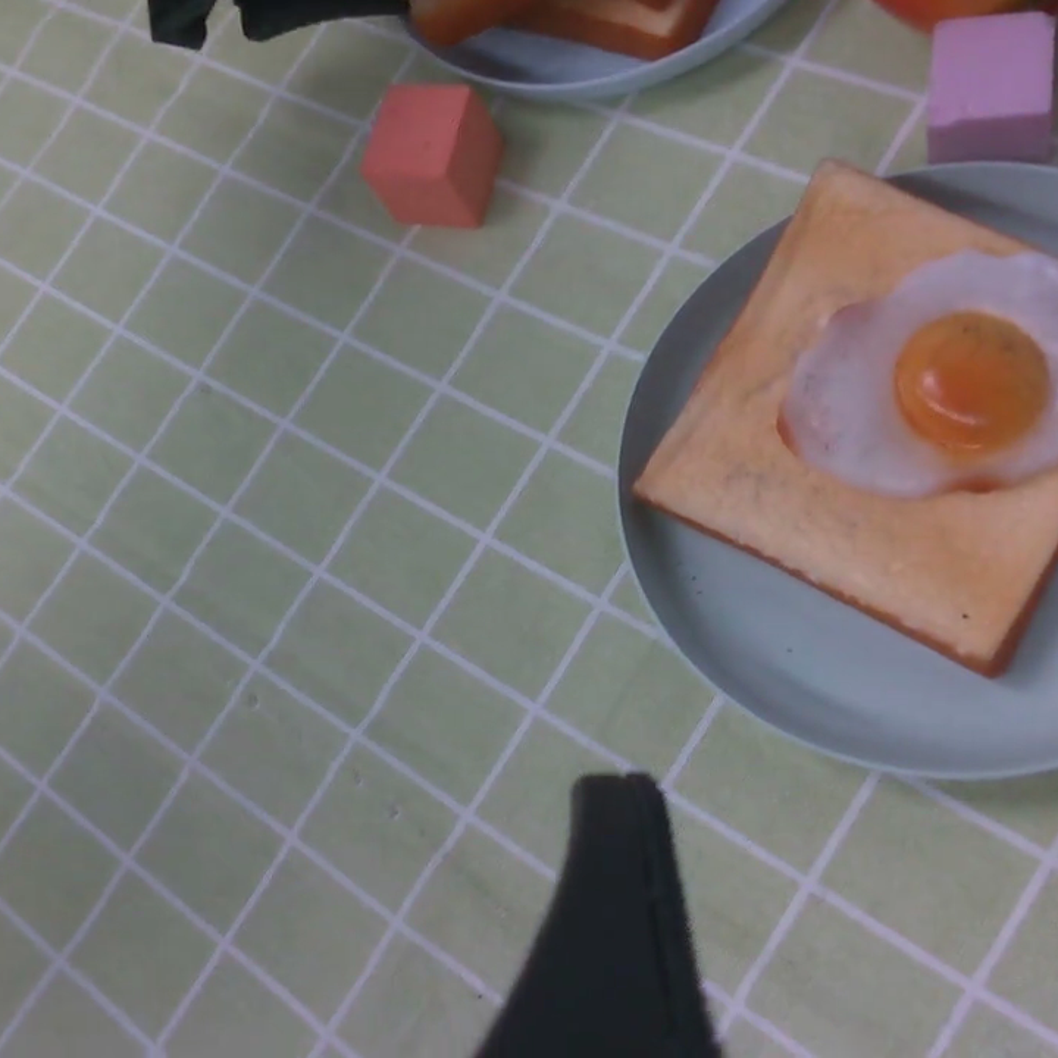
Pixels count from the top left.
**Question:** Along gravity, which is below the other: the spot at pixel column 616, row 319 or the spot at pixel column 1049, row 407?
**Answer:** the spot at pixel column 616, row 319

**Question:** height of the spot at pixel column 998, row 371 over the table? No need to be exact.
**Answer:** 4 centimeters

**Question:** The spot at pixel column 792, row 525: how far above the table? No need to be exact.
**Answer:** 2 centimeters

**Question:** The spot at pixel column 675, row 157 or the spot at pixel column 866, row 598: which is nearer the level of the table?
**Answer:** the spot at pixel column 675, row 157

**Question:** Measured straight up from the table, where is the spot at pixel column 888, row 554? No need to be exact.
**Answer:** 2 centimeters

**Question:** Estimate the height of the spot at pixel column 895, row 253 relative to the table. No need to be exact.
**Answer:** 3 centimeters

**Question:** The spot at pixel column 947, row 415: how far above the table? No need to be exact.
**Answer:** 4 centimeters

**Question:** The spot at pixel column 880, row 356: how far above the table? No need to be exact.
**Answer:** 3 centimeters

